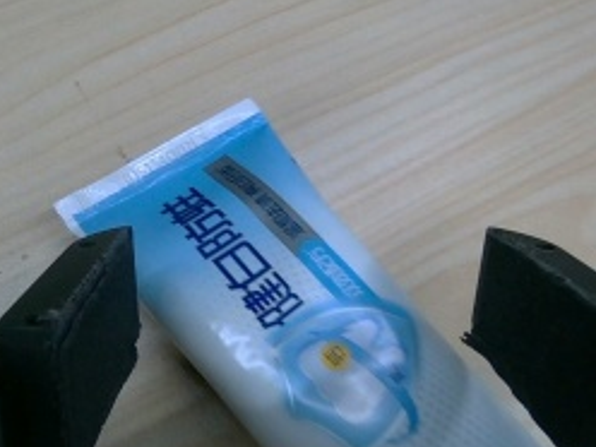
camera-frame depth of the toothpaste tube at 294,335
10.4 cm
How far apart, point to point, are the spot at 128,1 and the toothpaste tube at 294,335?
12.1 cm
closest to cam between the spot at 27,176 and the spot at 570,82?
the spot at 27,176
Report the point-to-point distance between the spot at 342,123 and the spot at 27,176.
8.9 cm
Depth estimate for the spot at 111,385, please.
8.0 cm
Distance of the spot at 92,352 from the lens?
7.3 cm
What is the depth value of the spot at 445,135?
15.6 cm
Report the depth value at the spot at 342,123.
15.3 cm
